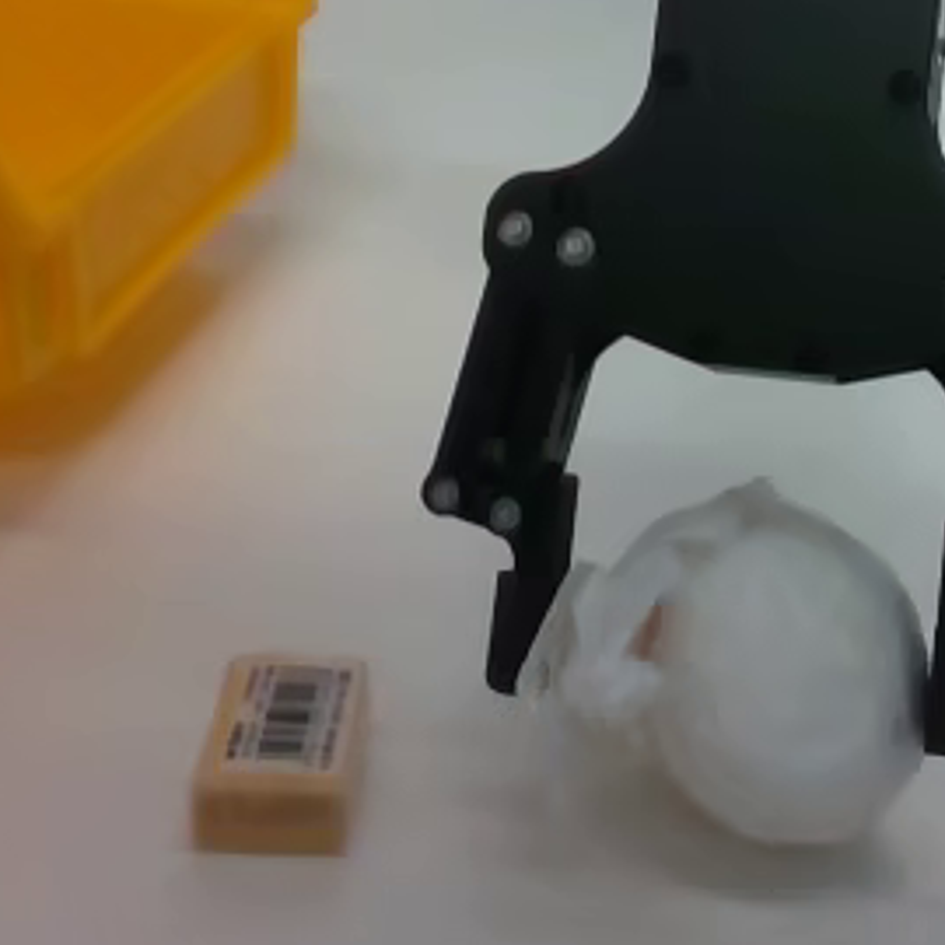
What is the distance between the camera and the eraser at <278, 771>?
A: 14.7 centimetres B: 31.8 centimetres
B
Hey, how wide's the eraser at <278, 771>?
A: 2.3 centimetres B: 4.6 centimetres
A
